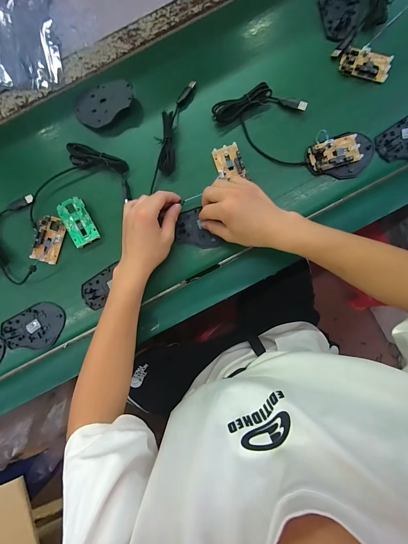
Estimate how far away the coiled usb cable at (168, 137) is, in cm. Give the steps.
Edge pixels: (195, 81), (150, 194)
True size: about 21.1 cm
Size in the image = sqrt((195 - 150)^2 + (194 - 81)^2) = 122 px
Focal length: about 250 px
Distance from the camera = focal length * true size / size in the image = 250 * 21.1 / 122 = 43.2 cm
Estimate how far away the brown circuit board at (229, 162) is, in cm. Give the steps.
Edge pixels: (233, 142), (245, 178)
True size: about 6.5 cm
Size in the image = sqrt((245 - 233)^2 + (178 - 142)^2) = 38 px
Distance from the camera = focal length * true size / size in the image = 250 * 6.5 / 38 = 42.8 cm
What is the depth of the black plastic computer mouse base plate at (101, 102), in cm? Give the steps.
Edge pixels: (81, 123), (128, 82)
True size: about 11.0 cm
Size in the image = sqrt((128 - 81)^2 + (123 - 82)^2) = 62 px
Distance from the camera = focal length * true size / size in the image = 250 * 11.0 / 62 = 44.4 cm
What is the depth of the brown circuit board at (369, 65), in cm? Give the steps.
Edge pixels: (340, 57), (390, 70)
True size: about 8.9 cm
Size in the image = sqrt((390 - 340)^2 + (70 - 57)^2) = 52 px
Distance from the camera = focal length * true size / size in the image = 250 * 8.9 / 52 = 42.8 cm
